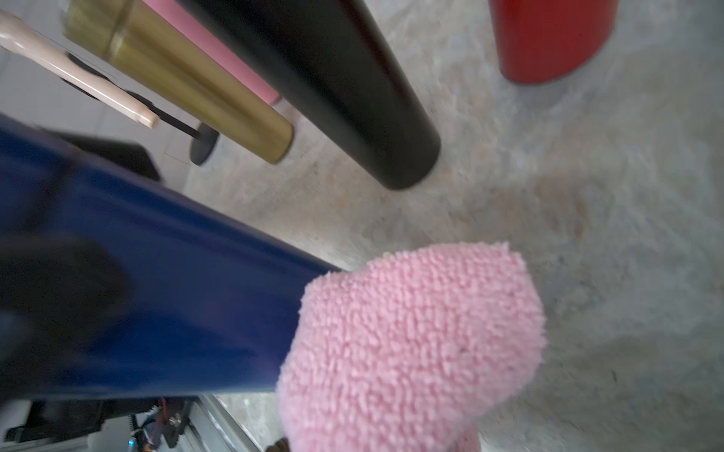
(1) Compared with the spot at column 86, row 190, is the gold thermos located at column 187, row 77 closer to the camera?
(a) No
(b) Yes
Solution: (a) No
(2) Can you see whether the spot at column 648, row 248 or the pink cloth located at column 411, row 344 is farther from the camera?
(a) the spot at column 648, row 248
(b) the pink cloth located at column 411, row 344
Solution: (a) the spot at column 648, row 248
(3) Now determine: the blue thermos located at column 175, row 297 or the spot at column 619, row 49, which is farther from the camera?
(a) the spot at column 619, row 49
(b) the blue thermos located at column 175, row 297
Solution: (a) the spot at column 619, row 49
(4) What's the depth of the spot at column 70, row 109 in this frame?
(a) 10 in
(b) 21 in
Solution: (b) 21 in
